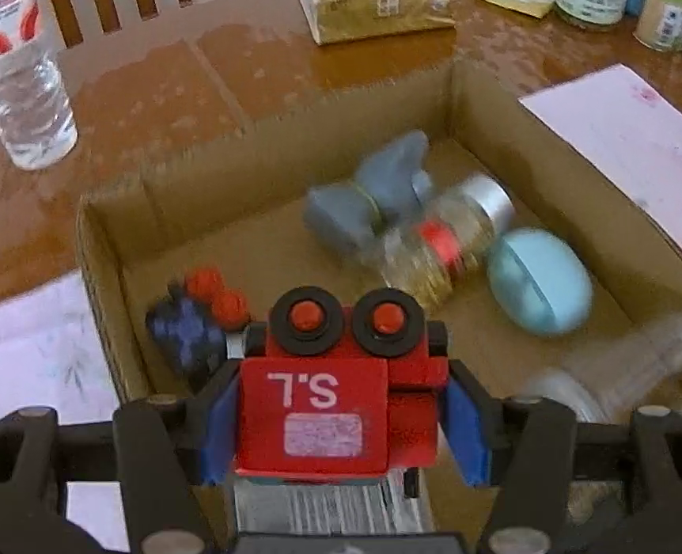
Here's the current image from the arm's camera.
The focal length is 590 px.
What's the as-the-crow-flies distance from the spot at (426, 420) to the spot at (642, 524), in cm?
7.8

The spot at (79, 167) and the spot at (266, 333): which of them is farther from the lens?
spot at (79, 167)

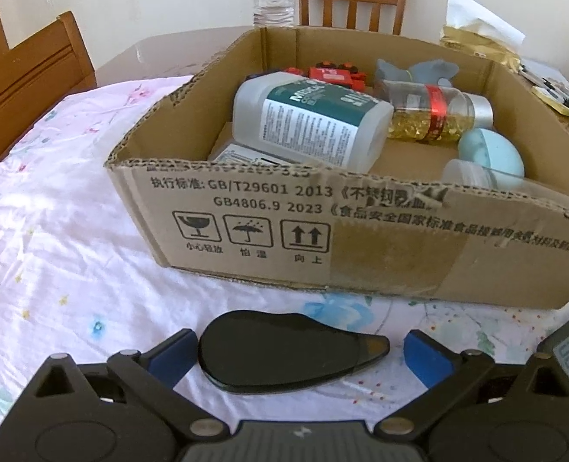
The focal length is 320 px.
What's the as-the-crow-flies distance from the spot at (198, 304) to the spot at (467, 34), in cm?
50.5

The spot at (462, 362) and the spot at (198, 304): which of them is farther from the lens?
spot at (198, 304)

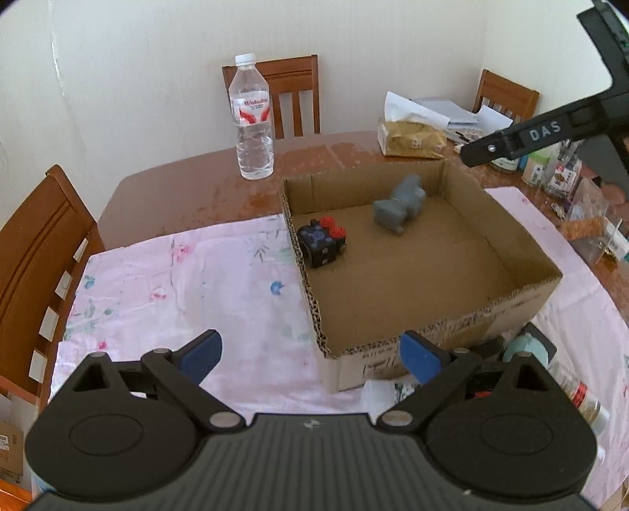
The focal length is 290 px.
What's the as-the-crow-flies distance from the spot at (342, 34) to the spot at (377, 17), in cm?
18.9

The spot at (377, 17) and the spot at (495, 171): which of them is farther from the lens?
spot at (377, 17)

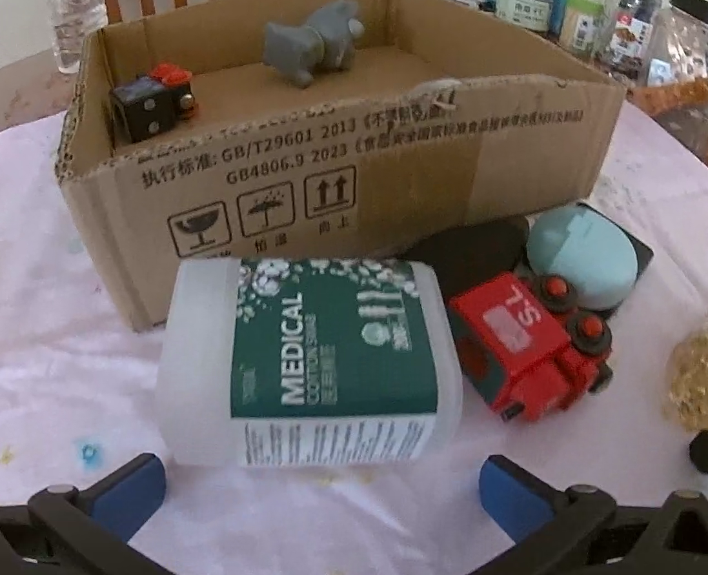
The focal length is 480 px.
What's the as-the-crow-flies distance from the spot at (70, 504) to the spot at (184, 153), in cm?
10.1

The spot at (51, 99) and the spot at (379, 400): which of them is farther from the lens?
spot at (51, 99)

